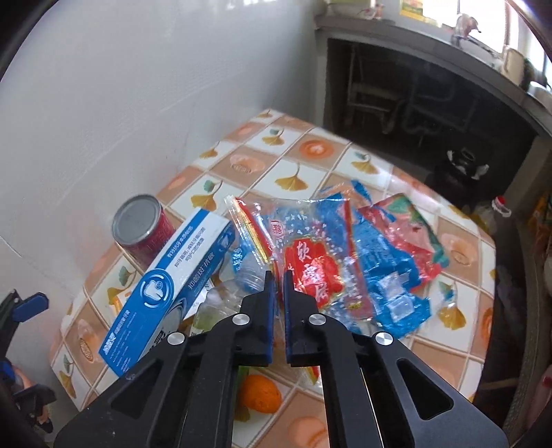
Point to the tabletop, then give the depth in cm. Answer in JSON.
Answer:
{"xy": [311, 152], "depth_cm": 42.7}

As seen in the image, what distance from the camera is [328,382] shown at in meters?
0.054

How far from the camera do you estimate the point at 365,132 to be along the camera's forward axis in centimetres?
121.6

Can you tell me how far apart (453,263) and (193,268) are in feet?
1.192

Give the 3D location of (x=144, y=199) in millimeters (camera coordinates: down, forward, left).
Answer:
(-35, 205, 158)

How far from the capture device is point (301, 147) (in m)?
0.441

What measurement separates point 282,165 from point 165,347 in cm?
38.9

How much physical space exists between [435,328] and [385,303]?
9.8 centimetres

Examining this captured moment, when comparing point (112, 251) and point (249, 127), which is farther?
point (249, 127)

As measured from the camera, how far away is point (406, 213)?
0.275 metres

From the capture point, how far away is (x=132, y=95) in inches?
9.26

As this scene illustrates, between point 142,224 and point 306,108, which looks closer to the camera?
point 142,224

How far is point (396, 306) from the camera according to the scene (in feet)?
0.686

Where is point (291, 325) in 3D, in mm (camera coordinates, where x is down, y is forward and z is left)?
(43, 86, -5)

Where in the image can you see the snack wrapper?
[311, 272]

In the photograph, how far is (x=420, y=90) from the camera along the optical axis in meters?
0.759

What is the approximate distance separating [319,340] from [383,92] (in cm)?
136.7

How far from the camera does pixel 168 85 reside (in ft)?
0.946

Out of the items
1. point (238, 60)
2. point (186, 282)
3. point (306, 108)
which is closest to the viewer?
point (186, 282)
